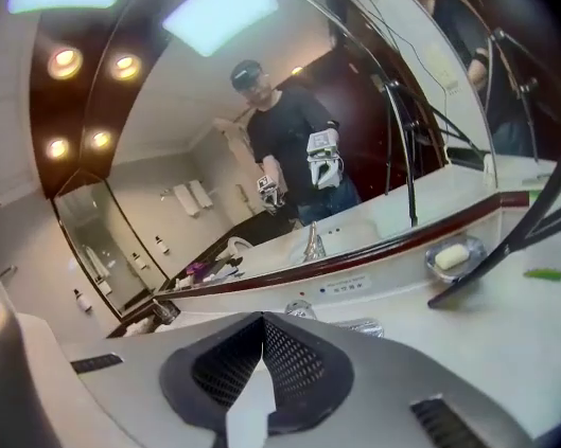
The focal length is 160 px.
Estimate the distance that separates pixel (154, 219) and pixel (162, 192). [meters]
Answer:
0.325 m
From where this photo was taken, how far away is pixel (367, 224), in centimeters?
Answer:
60.8 cm
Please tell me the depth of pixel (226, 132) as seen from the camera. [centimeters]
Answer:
167.1 cm
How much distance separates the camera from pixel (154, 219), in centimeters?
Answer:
120.5 cm
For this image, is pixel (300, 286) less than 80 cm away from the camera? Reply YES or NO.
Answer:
YES
